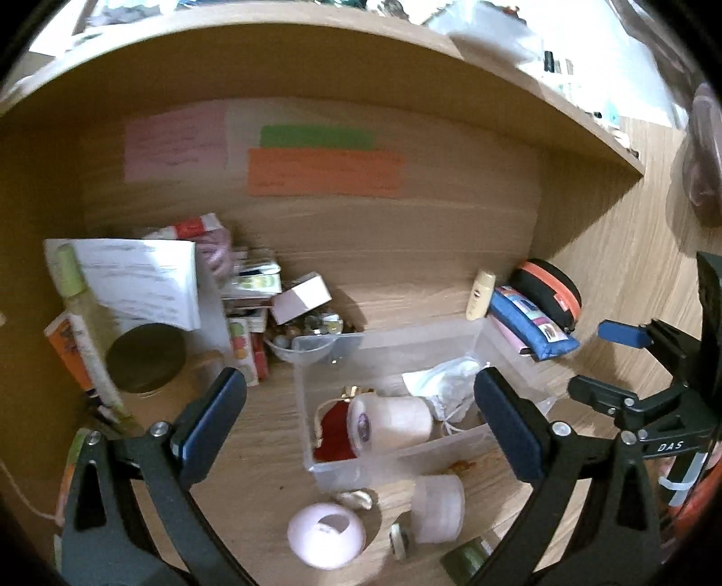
- Between the box at (300, 300) and the point at (439, 507), how far is it? Measure in mm. Return JSON.
- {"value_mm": 260}
- Now determine: the point at (447, 388) or the spot at (430, 124), which is farther from the camera? Return JSON.
- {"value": "spot at (430, 124)"}
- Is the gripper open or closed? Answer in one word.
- Open
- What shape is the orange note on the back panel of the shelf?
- It is a rectangle.
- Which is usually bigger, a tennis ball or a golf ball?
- A tennis ball is usually bigger than a golf ball.
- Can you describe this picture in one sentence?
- A gripper with dark jaws faces a cluttered wooden shelf holding a clear plastic bin, papers, small boxes and other odds and ends, with paper notes stuck to the back panel.
